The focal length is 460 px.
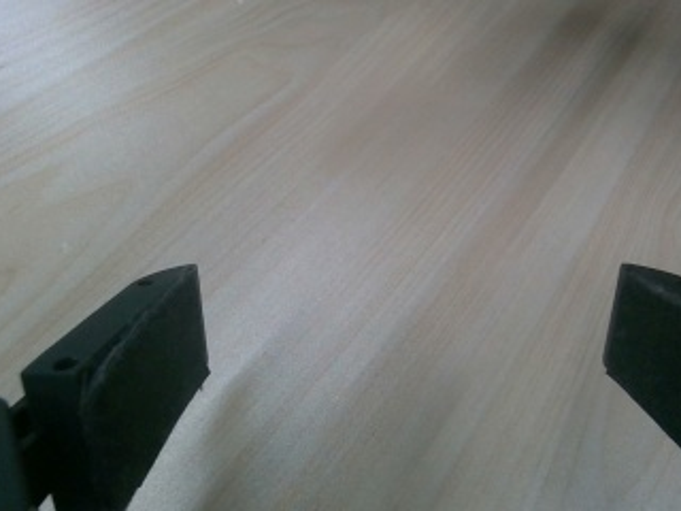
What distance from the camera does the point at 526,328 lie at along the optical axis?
14.2 centimetres

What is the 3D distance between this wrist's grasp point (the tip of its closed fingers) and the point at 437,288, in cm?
3.7

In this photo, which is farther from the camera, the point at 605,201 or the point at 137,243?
the point at 605,201

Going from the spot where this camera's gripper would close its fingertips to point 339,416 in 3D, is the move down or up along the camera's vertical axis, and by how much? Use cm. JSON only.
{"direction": "down", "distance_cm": 3.6}

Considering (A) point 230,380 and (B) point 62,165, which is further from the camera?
(B) point 62,165

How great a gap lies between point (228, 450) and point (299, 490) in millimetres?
21

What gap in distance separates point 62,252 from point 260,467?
0.086 metres

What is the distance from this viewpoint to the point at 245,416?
12.3cm

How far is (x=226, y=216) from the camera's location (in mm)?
151

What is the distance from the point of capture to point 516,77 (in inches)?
7.72

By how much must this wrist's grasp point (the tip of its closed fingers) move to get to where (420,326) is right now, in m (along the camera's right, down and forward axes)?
(0.010, 0.014, 0.027)

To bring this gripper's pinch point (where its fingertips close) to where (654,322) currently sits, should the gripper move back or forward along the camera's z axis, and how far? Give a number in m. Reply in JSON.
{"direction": "back", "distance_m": 0.034}

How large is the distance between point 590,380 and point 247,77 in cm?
16.1

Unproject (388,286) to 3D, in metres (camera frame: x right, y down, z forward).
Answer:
(0.015, 0.010, 0.145)

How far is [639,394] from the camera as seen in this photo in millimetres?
84

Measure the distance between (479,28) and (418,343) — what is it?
0.155m

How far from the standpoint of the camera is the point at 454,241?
0.508 feet

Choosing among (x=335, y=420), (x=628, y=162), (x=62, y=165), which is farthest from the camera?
(x=628, y=162)

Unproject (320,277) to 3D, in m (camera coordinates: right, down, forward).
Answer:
(-0.006, 0.007, 0.144)

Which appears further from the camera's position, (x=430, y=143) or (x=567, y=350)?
(x=430, y=143)

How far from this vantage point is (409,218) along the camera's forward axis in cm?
15.8

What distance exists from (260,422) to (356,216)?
0.234 feet

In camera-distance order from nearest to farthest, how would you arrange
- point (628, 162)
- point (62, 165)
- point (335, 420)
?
1. point (335, 420)
2. point (62, 165)
3. point (628, 162)

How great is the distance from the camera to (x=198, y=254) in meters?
0.144

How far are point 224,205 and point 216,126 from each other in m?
0.034

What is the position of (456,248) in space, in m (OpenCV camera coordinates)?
(0.039, -0.003, 0.154)

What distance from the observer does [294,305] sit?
0.457 feet
